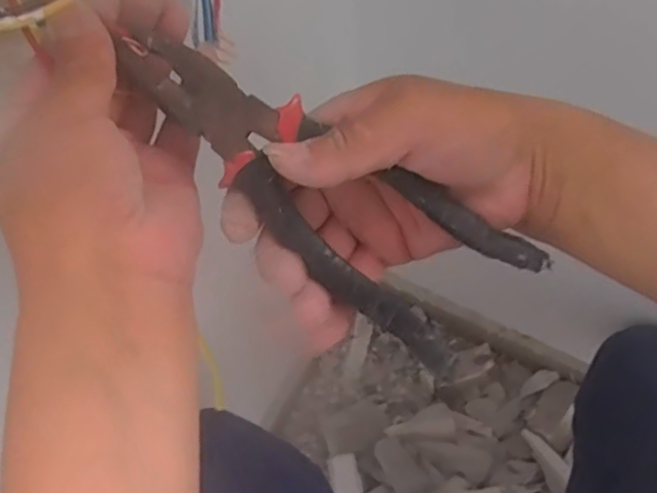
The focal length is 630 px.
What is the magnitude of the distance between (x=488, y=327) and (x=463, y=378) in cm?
7.8

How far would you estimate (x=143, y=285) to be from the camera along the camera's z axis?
230 mm

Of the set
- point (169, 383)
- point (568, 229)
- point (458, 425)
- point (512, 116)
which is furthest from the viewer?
point (458, 425)

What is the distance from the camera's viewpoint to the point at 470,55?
50.6cm

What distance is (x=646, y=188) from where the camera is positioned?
27.3cm

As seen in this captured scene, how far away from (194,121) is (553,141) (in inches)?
6.10

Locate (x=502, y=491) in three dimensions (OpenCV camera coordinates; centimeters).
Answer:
(20.2, 28.3, 73.0)

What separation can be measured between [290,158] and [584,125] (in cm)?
12.9

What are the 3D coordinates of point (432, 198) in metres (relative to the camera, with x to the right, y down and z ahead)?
(0.045, -0.021, 0.274)

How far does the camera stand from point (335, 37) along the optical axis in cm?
53.1

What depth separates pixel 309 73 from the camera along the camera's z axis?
21.93 inches

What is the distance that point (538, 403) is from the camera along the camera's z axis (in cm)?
84.9

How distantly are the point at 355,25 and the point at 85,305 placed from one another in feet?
1.245

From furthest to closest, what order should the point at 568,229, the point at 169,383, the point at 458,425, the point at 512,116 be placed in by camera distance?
the point at 458,425
the point at 568,229
the point at 512,116
the point at 169,383

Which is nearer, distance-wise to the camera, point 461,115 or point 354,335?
point 461,115

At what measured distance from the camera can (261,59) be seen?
0.556m

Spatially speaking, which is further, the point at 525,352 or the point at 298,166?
the point at 525,352

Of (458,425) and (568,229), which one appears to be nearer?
(568,229)

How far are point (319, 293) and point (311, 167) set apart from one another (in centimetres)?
5.8

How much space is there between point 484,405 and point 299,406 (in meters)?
0.249

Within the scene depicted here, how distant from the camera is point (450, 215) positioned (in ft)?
0.902

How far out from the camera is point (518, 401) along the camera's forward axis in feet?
2.756

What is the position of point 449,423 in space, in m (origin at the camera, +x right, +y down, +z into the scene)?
(0.153, 0.224, 0.801)
